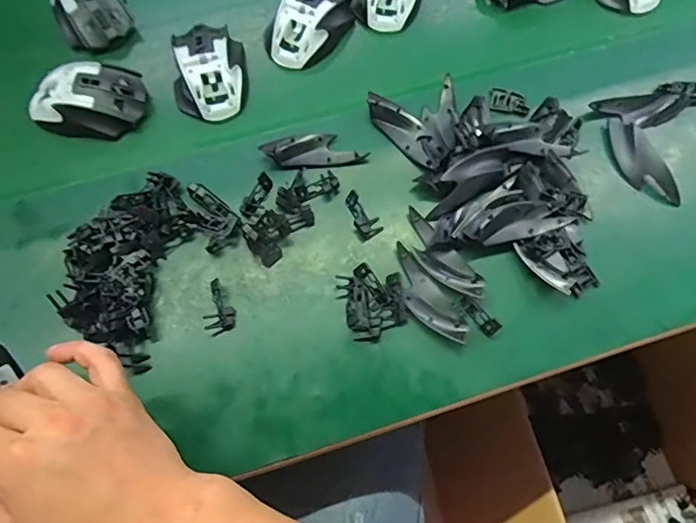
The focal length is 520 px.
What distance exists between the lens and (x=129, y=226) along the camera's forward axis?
1.495ft

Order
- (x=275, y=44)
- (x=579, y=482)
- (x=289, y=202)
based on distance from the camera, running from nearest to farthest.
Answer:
(x=289, y=202) → (x=275, y=44) → (x=579, y=482)

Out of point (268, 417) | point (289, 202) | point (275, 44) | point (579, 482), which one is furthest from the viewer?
point (579, 482)

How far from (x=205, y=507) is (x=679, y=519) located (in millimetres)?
871

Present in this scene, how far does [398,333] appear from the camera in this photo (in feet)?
1.49

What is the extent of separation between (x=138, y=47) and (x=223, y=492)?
0.48 meters

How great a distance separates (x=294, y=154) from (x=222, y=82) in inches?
4.05

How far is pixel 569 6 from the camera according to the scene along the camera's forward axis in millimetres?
588

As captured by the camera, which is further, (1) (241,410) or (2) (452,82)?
(2) (452,82)

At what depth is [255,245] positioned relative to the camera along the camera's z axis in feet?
1.54

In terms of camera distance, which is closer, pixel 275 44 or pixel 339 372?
pixel 339 372

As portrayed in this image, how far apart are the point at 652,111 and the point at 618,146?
5.7 centimetres

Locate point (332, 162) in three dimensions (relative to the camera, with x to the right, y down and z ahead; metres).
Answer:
(-0.015, -0.096, 0.504)

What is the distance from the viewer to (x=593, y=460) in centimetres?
89.0

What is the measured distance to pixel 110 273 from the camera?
44.5 centimetres

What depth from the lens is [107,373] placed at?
13.22 inches

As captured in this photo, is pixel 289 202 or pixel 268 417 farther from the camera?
pixel 289 202

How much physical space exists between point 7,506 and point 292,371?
21.9 cm

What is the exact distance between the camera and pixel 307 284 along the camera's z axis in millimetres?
468

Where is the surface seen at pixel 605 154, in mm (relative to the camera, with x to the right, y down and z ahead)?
(250, -104, 506)

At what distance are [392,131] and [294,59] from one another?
0.13m

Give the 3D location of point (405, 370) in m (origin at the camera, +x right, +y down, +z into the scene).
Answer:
(0.049, 0.093, 0.445)

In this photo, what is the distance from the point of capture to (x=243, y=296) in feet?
1.52
